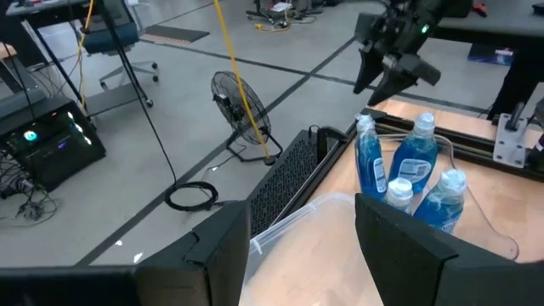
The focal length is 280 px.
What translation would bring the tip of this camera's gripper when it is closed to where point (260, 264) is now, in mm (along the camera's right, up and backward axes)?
(-33, -164, -351)

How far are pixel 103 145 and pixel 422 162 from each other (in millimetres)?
2346

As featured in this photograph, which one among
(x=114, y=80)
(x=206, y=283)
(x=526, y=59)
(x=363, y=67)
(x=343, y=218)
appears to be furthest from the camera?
(x=114, y=80)

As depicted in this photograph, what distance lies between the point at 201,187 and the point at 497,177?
55.47 inches

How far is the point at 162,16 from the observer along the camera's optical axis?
16.485 ft

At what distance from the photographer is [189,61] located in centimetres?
348.3

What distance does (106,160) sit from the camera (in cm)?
213.1

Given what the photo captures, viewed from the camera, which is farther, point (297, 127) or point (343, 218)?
point (297, 127)

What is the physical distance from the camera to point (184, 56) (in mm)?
3625

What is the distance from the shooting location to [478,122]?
0.67m

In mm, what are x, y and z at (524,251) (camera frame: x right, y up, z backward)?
(397, -151, -432)

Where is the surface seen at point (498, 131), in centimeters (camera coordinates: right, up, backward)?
(50.7, 5.5, -61.4)

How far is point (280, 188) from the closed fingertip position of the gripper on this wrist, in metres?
0.85

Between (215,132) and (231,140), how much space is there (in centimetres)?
23.0

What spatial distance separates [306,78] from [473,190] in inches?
96.24

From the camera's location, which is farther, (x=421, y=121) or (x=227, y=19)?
(x=227, y=19)

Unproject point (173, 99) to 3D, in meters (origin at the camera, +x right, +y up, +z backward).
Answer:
(-1.008, 0.561, -2.758)

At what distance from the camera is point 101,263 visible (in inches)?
56.91

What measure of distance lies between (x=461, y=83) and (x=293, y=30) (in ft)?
7.88

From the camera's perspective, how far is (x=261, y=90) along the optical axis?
2.73m

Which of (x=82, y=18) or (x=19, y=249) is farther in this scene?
(x=82, y=18)

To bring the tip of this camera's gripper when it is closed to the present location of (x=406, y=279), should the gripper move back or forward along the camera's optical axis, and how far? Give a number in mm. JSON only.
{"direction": "back", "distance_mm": 39}

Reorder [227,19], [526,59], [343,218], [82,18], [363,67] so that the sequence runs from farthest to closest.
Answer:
[227,19], [82,18], [526,59], [363,67], [343,218]

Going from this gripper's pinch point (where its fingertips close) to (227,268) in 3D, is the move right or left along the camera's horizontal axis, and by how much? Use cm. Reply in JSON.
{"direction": "left", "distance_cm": 2.3}

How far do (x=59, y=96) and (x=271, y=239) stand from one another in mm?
2263

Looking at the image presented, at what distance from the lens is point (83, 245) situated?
1.55 metres

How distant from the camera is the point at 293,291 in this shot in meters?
0.42
